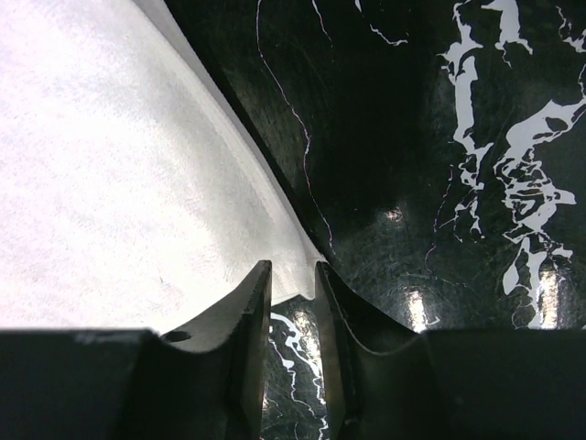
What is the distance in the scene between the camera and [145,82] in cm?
13.5

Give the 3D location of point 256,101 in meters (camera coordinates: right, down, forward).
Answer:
(-0.015, -0.047, 0.138)

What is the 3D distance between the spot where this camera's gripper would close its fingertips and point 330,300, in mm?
49

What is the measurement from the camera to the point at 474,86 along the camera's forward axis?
0.124 metres

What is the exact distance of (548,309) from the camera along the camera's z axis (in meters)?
0.165

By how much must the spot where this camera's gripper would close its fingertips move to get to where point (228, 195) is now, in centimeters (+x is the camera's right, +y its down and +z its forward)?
(-2.8, -3.2, 0.6)

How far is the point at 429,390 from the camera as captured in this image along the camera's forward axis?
3.6 centimetres

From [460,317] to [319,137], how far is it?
4.39 inches

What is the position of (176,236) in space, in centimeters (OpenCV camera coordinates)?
(-5.7, 0.6, 16.8)

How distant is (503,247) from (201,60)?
0.145 metres

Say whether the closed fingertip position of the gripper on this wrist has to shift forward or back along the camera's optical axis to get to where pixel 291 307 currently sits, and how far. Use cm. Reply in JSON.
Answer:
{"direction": "forward", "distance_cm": 3.7}

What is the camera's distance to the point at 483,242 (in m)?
0.153

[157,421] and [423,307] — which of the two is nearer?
[157,421]

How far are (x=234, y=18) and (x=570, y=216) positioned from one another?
15.0 cm

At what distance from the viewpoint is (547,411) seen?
0.099 feet

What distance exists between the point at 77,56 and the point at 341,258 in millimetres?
134

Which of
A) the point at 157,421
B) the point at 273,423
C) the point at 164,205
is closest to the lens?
the point at 157,421

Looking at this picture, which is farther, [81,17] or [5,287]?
[5,287]

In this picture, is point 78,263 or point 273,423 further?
point 273,423

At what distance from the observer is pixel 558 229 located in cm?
14.5

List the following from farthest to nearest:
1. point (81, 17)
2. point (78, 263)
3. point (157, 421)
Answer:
point (78, 263) > point (81, 17) > point (157, 421)

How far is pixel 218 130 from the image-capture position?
142 mm

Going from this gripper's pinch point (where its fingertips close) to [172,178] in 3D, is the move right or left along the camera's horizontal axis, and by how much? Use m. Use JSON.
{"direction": "left", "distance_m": 0.051}

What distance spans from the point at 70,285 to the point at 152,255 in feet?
0.198

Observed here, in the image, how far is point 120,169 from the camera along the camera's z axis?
0.154m

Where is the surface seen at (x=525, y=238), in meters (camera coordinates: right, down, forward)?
(0.096, 0.006, 0.149)

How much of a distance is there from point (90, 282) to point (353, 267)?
0.140m
